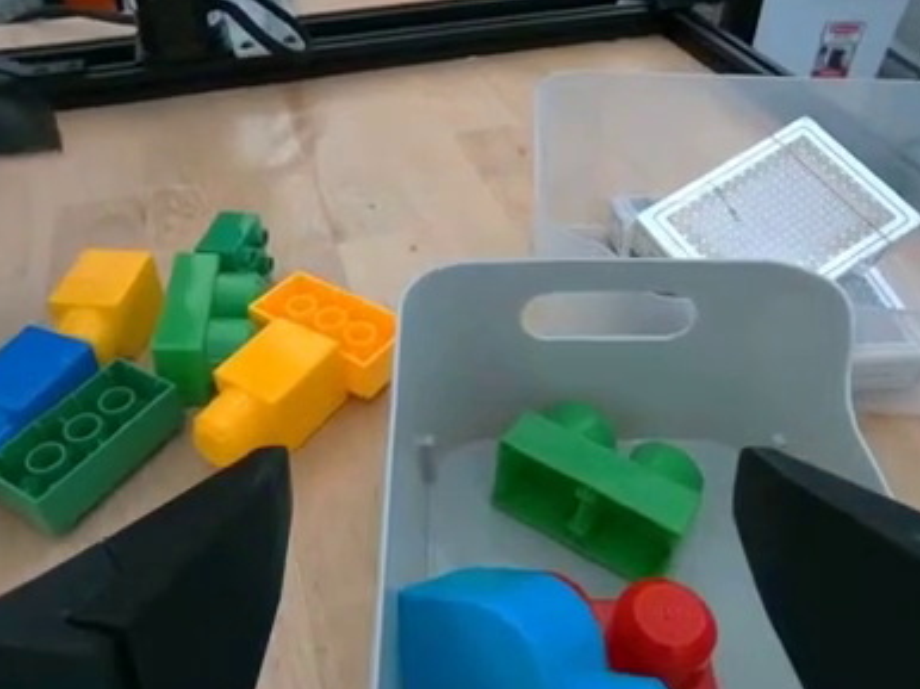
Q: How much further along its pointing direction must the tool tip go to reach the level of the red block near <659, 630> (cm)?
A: 6.0
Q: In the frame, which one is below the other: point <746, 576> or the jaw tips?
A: point <746, 576>
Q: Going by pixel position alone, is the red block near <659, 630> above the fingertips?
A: no
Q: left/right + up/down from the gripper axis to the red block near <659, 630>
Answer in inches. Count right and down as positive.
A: 1.7, 3.1
